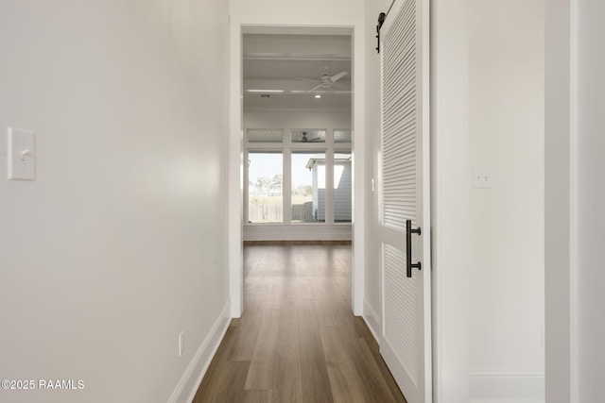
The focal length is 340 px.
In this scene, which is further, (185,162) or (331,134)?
(331,134)

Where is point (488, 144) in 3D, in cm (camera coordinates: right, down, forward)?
(105, -32, 191)

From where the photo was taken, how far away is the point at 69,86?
897 mm

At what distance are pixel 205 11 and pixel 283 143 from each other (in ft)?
22.5

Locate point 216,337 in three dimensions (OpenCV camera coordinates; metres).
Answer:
(-0.66, 1.06, 2.63)

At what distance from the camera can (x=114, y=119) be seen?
1119 mm

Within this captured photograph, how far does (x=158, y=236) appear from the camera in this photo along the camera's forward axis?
1518 millimetres

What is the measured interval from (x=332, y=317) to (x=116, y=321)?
2.45m

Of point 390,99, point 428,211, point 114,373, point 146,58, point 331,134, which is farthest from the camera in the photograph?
point 331,134

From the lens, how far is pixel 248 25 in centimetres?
332

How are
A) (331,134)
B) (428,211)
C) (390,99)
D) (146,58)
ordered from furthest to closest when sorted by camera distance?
(331,134), (390,99), (428,211), (146,58)

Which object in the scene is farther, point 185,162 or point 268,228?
point 268,228

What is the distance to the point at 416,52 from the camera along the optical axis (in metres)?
1.74

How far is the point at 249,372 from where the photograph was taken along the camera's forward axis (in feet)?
7.43

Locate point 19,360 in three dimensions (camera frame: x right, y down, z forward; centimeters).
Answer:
(-62, 35, 75)

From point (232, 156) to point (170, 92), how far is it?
5.32 feet

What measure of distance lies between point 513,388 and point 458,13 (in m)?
2.05

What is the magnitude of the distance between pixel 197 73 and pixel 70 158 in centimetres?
145

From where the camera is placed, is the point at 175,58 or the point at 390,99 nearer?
the point at 175,58

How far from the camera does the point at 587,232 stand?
784mm

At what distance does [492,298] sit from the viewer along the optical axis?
194 cm

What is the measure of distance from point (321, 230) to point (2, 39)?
8.78 meters

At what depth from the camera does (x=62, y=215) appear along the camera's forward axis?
0.88 metres
